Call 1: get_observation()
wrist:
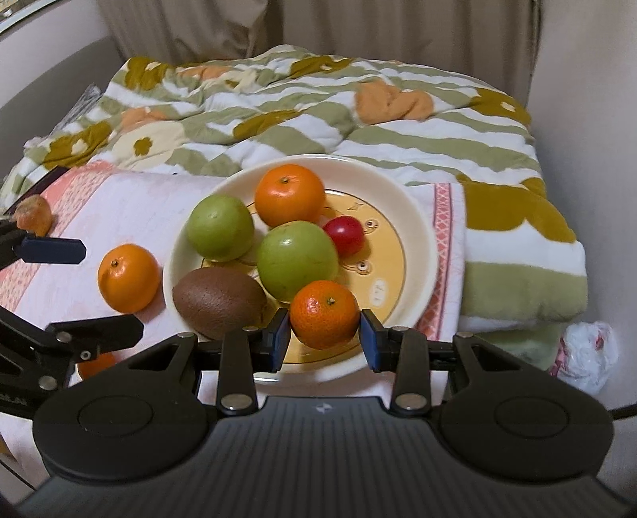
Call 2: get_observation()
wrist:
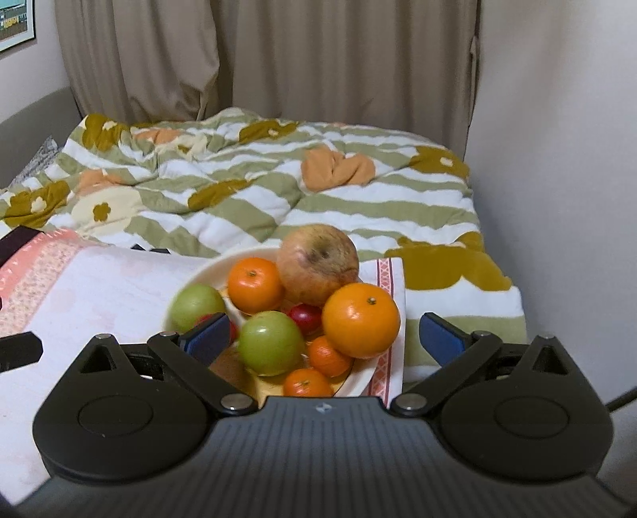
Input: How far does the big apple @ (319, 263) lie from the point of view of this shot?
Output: 0.237m
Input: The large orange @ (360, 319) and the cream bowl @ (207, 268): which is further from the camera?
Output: The cream bowl
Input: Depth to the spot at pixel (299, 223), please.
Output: 0.715m
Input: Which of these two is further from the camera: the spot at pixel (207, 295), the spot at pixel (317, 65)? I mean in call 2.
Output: The spot at pixel (317, 65)
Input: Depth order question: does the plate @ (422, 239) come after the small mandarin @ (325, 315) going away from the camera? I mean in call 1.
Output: Yes
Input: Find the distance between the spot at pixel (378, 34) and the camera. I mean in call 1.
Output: 1.023m
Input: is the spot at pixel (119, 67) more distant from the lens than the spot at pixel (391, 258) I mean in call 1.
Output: Yes
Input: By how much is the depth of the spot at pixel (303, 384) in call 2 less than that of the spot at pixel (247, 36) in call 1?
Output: 0.873m
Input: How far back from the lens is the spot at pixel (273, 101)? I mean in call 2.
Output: 1.293m
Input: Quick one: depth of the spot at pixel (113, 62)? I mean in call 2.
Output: 1.037m
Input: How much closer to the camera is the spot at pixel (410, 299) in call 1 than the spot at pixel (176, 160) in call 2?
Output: 0.691m
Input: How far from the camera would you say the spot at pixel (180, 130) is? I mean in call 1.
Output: 0.728m
